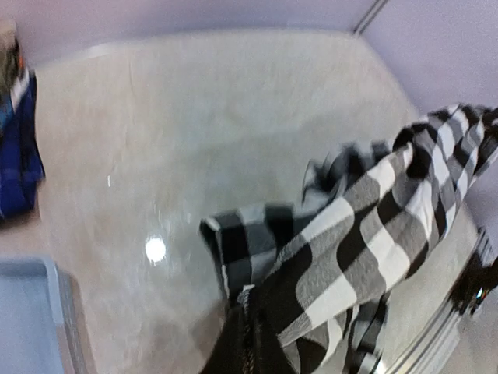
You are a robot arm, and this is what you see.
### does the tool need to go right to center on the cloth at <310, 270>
Yes

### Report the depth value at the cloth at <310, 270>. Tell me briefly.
Maybe 13.1 centimeters.

